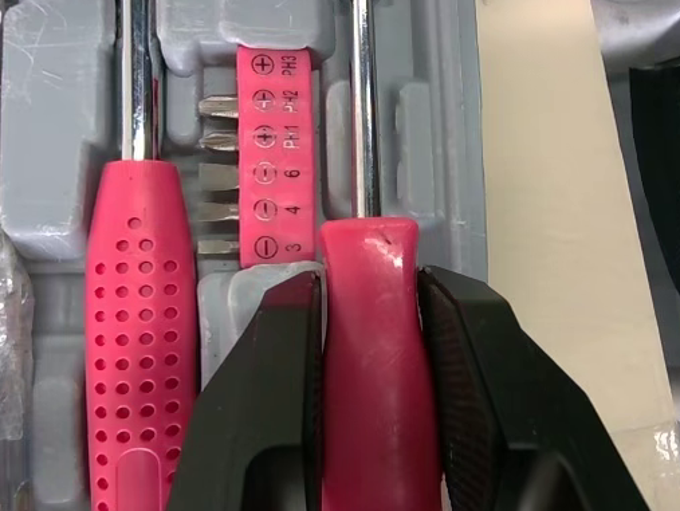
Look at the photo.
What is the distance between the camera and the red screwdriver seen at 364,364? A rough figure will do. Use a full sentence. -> From the lens, the red screwdriver seen at 364,364 is about 0.09 m away.
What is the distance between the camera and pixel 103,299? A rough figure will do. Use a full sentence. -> From the lens, pixel 103,299 is about 0.10 m away.
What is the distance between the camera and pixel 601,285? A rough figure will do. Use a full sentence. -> From the lens, pixel 601,285 is about 0.14 m away.
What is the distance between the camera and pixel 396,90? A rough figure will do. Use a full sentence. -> From the lens, pixel 396,90 is about 0.12 m away.
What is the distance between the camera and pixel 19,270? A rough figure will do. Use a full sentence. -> From the lens, pixel 19,270 is about 0.11 m away.
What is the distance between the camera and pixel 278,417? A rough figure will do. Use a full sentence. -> From the lens, pixel 278,417 is about 0.06 m away.
